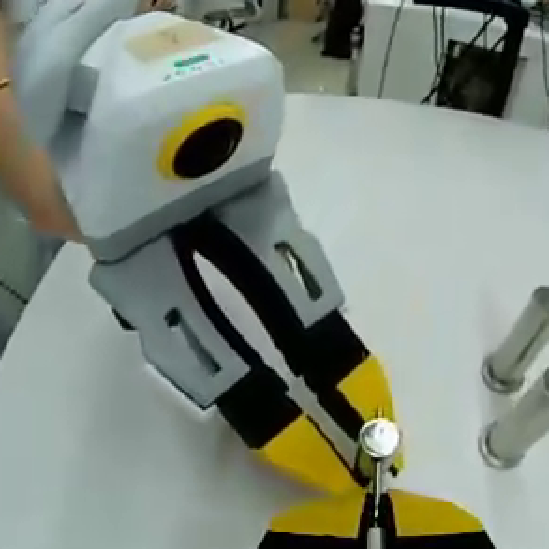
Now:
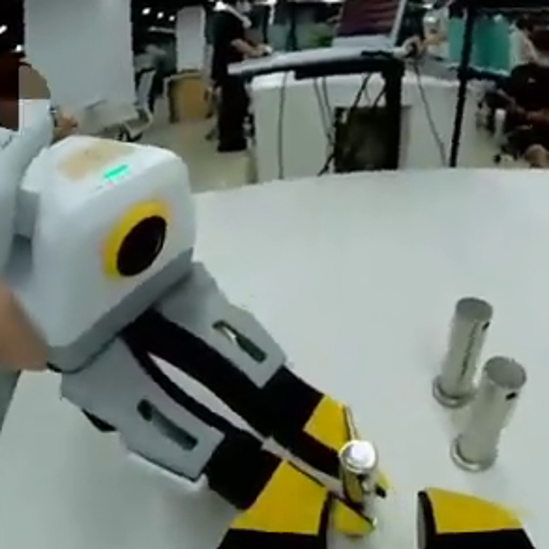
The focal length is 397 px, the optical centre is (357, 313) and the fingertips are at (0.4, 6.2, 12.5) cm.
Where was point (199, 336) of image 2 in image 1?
[257, 254]
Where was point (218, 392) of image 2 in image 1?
[262, 320]
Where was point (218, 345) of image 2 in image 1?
[274, 269]
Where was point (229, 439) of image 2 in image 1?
[254, 374]
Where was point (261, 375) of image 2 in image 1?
[310, 314]
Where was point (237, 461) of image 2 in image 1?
[255, 400]
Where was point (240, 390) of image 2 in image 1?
[284, 325]
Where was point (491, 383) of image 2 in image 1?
[546, 393]
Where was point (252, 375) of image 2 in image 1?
[300, 312]
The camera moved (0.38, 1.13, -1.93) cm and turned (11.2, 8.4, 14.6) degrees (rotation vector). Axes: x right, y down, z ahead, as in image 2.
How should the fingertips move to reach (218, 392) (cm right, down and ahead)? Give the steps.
In image 1: (262, 320)
Lens distortion: too large to triangulate
Estimated depth ≈ 16.3 cm
Right of the camera ≈ -6.0 cm
Down from the camera ≈ 3.4 cm
From the fingertips = (right, down, depth) - fingertips = (-6.0, 3.4, 16.3) - (0.4, 6.2, 12.5) = (-6.4, -2.8, 3.8) cm
Between the fingers? no
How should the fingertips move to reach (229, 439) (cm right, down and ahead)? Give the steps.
In image 1: (254, 374)
Lens distortion: too large to triangulate
Estimated depth ≈ 13.5 cm
Right of the camera ≈ -4.7 cm
Down from the camera ≈ 4.6 cm
From the fingertips = (right, down, depth) - fingertips = (-4.7, 4.6, 13.5) - (0.4, 6.2, 12.5) = (-5.1, -1.6, 1.0) cm
Between the fingers? no
